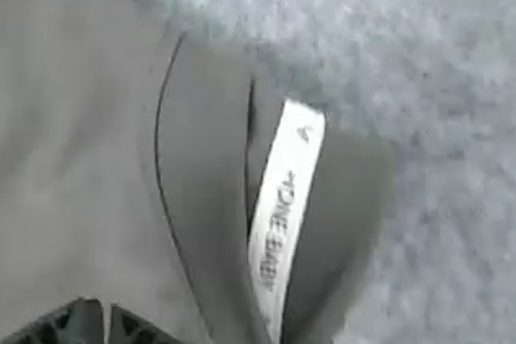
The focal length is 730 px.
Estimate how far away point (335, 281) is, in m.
0.183
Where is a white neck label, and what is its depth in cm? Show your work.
Location: (283, 221)
Endpoints: (261, 315), (302, 104)
Span in pixels = sqrt((302 - 261)^2 + (315 - 104)^2) = 215 px
Actual span: about 5.4 cm
Distance from the camera = focal length * actual span / span in pixels = 730 * 5.4 / 215 = 18.3 cm
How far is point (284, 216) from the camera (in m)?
0.177
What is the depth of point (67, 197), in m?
0.175
